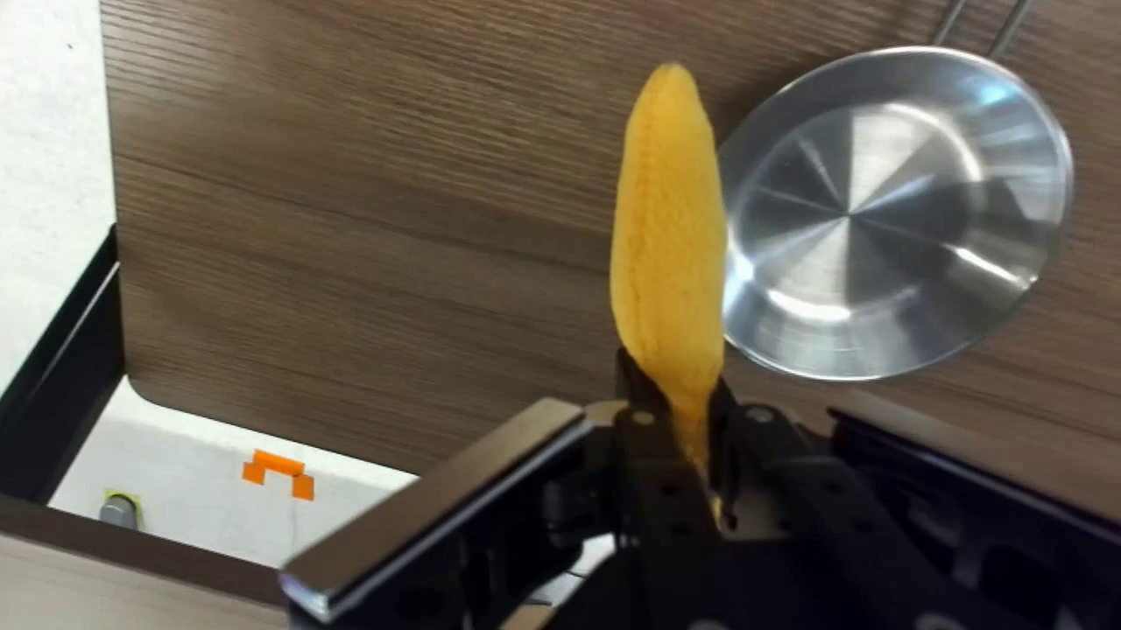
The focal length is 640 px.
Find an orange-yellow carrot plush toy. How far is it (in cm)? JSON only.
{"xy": [667, 246], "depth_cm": 15.1}
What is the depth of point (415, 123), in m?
0.282
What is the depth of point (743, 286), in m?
0.286
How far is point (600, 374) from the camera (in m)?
0.333
